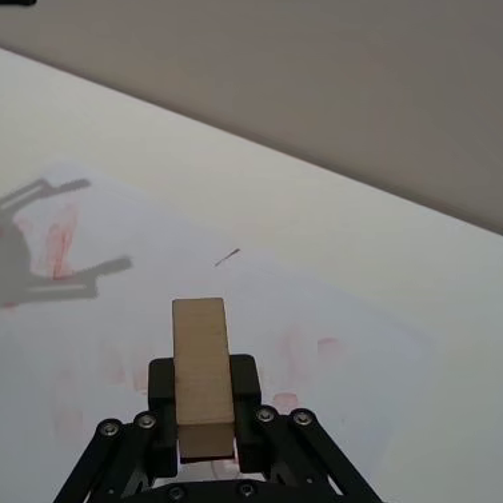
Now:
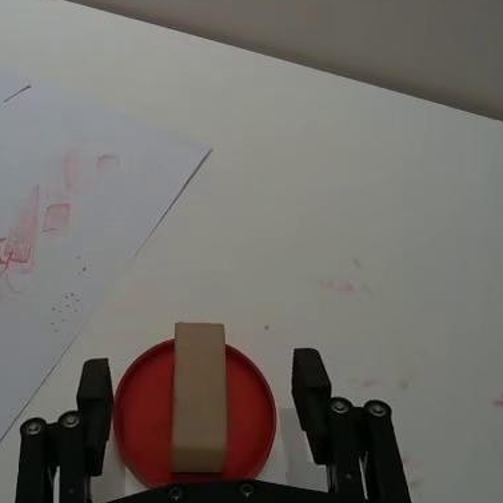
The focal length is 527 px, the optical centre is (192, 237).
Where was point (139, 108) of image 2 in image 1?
[356, 287]
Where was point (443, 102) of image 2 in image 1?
out of view
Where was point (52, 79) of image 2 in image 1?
[265, 245]
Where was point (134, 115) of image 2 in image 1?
[352, 294]
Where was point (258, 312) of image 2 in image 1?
out of view
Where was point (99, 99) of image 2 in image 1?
[314, 272]
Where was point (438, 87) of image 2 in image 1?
out of view
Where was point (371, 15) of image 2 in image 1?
out of view
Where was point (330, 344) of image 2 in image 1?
out of view
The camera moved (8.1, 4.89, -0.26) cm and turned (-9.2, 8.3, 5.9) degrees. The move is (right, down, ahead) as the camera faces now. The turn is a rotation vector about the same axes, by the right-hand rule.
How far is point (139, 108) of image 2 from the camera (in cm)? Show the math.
Match in image 1: (356, 287)
Lens distortion: small
Corrected for the turn = (356, 287) rotated by (9.2, -8.3, -5.9) degrees = (275, 189)
Shift in x = 275 - 139 = 136 px
Pixels from centre = 275 - 192 = 83 px
Depth = (focal length * move right - pixels from centre * move ahead) / shift = (527 * 8.1 - 83 * (-0.26)) / 136 = (4268.7 - (-21.58)) / 136 = 4290.28 / 136 = 31.5 cm
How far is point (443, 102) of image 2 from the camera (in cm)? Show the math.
Match in image 1: out of view, so can't triangulate
Estimated depth ~ 38.1 cm
